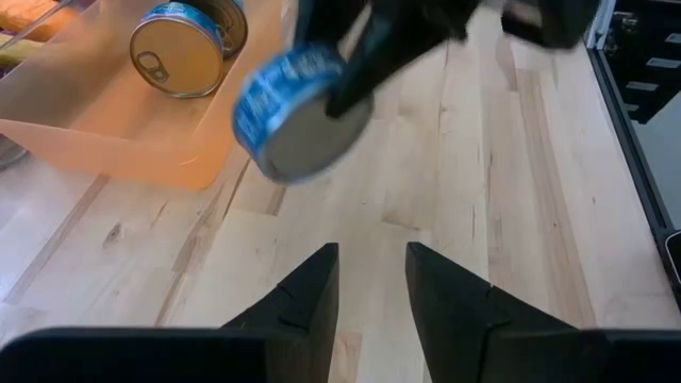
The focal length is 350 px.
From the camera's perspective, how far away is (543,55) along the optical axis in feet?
1.43

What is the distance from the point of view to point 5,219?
0.941 ft

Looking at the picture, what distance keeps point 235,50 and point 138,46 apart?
0.341 ft

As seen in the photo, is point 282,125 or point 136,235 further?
point 136,235

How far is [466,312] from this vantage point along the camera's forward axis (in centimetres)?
6.7

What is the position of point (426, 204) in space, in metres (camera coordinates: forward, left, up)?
(0.304, -0.073, -0.008)

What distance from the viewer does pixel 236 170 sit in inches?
12.63

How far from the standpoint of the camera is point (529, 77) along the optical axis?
410 millimetres

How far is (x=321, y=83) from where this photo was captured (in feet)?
0.56

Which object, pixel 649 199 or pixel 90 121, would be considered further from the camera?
pixel 90 121

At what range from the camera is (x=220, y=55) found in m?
0.35

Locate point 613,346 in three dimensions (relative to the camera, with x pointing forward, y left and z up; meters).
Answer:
(0.036, -0.028, -0.016)

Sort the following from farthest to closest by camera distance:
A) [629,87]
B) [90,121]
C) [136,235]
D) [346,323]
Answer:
[629,87] → [90,121] → [136,235] → [346,323]

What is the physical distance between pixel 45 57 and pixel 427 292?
404 millimetres

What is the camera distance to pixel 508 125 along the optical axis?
14.30 inches

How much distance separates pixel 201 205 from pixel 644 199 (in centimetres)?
39.8

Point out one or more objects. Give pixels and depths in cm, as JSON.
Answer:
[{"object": "table", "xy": [511, 192], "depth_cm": 31.4}, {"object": "blue can", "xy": [300, 110], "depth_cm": 17.4}, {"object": "orange tray", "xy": [127, 149], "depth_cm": 26.1}]

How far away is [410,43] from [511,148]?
22.2 centimetres
